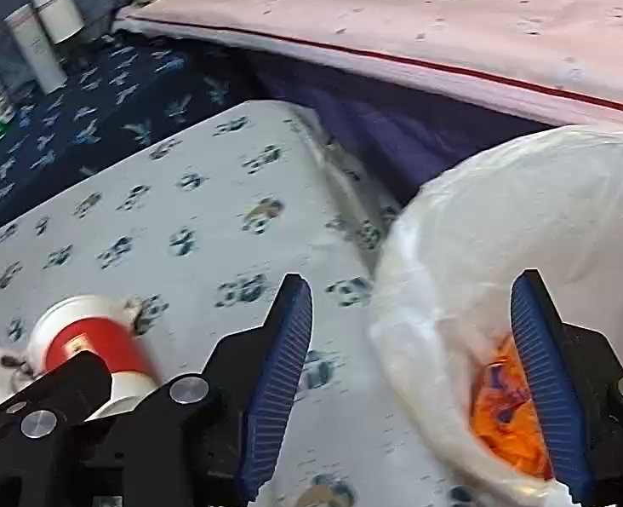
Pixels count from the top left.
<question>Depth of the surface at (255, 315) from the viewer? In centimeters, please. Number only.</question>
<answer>33.2</answer>
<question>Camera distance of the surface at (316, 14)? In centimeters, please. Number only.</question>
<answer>52.6</answer>
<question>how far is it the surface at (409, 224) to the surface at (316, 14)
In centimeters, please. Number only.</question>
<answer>32.3</answer>
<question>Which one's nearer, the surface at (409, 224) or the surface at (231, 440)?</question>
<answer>surface at (231, 440)</answer>
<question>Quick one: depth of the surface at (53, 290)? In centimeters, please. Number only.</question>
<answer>43.8</answer>
